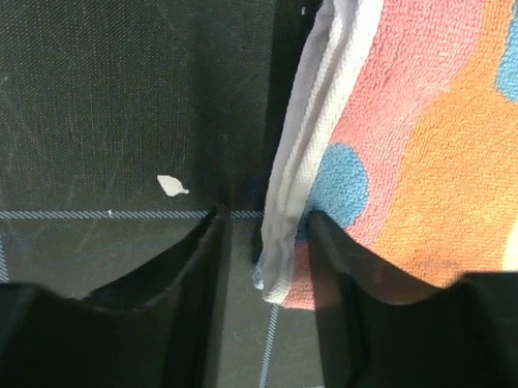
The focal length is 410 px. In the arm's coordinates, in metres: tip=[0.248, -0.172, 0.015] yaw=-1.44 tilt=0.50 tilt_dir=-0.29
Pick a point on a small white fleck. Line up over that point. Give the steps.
Small white fleck: at (172, 186)
Where the gripper would land: (268, 220)
Gap right in the image ≈ -0.033 m
Gap up in the image ≈ 0.013 m
Image right, in the arm's axes = (cos(yaw), sin(yaw)) = (cos(-1.44), sin(-1.44)) = (0.130, -0.991)
Image up, in the arm's axes = (-sin(yaw), cos(yaw)) = (0.991, 0.130)
Move = gap right · image right + gap up · image up = -0.033 · (0.130, -0.991) + 0.013 · (0.991, 0.130) = (0.009, 0.034) m
New position = tip + move = (0.248, -0.172) + (0.009, 0.034) = (0.257, -0.138) m
Length of the move = √(0.009² + 0.034²) = 0.035 m
Lined up before moving (within 0.02 m)? 0.035 ≥ 0.02, so no
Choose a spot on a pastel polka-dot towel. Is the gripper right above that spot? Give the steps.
Pastel polka-dot towel: at (446, 132)
Where the gripper would land: (268, 220)
Gap right in the image ≈ 0.061 m
Gap up in the image ≈ 0.032 m
Image right, in the arm's axes = (cos(yaw), sin(yaw)) = (cos(-1.44), sin(-1.44)) = (0.130, -0.991)
Image up, in the arm's axes = (-sin(yaw), cos(yaw)) = (0.991, 0.130)
Move = gap right · image right + gap up · image up = 0.061 · (0.130, -0.991) + 0.032 · (0.991, 0.130) = (0.040, -0.056) m
New position = tip + move = (0.248, -0.172) + (0.040, -0.056) = (0.288, -0.228) m
Length of the move = √(0.040² + (-0.056)²) = 0.069 m
Lined up (within 0.02 m)? 0.069 ≥ 0.02, so no
